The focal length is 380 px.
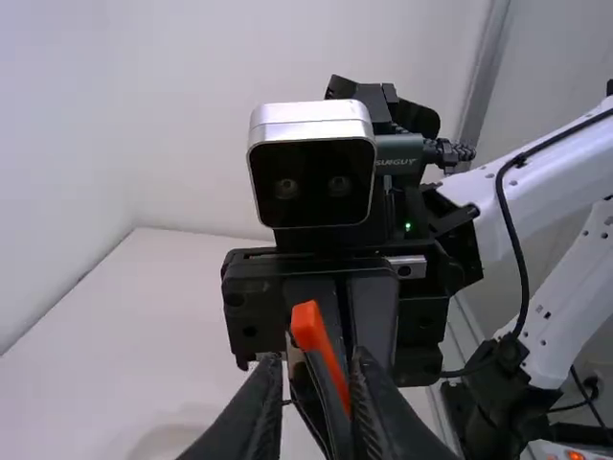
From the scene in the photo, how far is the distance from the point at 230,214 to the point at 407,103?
79.7 centimetres

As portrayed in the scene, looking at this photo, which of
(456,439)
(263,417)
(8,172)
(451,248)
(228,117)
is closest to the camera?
(263,417)

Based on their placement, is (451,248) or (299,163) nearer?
(299,163)

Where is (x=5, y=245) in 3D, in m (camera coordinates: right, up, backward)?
(-0.490, -0.019, -0.586)

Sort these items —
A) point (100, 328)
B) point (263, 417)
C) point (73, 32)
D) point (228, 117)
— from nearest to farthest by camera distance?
point (263, 417) < point (100, 328) < point (73, 32) < point (228, 117)

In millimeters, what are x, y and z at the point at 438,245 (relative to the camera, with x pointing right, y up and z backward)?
(58, -6, -176)

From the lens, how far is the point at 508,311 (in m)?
1.067

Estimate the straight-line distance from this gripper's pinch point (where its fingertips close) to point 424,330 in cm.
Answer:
10.1

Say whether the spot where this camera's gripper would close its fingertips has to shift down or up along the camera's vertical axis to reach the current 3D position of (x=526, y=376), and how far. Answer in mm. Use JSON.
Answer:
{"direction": "down", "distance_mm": 113}

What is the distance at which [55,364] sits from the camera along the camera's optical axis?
22.49 inches

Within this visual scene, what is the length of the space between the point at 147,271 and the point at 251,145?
78.3 centimetres

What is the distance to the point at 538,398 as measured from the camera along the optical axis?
15.40 inches

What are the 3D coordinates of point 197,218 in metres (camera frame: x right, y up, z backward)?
(-0.306, 0.038, -0.976)

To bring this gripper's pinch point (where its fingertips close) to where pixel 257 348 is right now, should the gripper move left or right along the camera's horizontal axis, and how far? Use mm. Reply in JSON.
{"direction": "left", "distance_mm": 28}

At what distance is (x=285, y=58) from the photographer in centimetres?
78.8

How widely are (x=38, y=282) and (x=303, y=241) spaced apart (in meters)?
0.697

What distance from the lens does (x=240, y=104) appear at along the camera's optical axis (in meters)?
0.836

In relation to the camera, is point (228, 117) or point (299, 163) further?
point (228, 117)

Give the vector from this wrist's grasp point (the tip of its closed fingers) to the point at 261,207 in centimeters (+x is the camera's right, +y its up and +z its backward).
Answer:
(-2.0, 4.4, -4.5)

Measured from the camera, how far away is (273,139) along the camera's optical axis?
11.9 centimetres

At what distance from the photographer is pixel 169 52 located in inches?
31.07

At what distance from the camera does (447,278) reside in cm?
17.3

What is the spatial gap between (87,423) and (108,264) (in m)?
0.411

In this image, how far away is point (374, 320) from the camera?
0.137 meters

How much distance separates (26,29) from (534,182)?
2.469 feet

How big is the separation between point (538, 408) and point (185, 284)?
0.650 meters

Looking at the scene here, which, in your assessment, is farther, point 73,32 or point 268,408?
point 73,32
